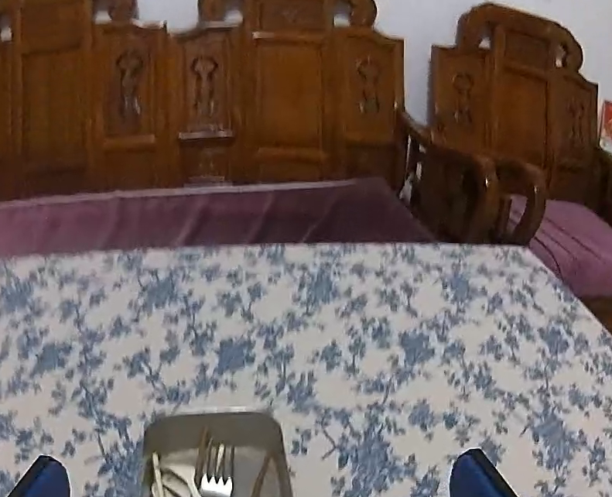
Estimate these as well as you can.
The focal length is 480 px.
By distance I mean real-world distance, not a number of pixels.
The segment joining point column 207, row 104 and point column 420, row 99 has a length of 0.68 m.
Comparing point column 470, row 73 and point column 592, row 494, the smaller distance from the camera belongs to point column 592, row 494.
Depth comparison of point column 207, row 104 and point column 162, row 220: the farther is point column 207, row 104.
In the real scene, point column 441, row 167 and point column 470, row 73 are separated by 0.52 m, point to point.
A straight line from point column 595, row 186 to point column 592, row 494 would be 1.47 m long.
Taking point column 441, row 167 as the reference, point column 420, row 99 is farther away by 0.35 m.
The depth of point column 595, row 186 is 1.54 m.
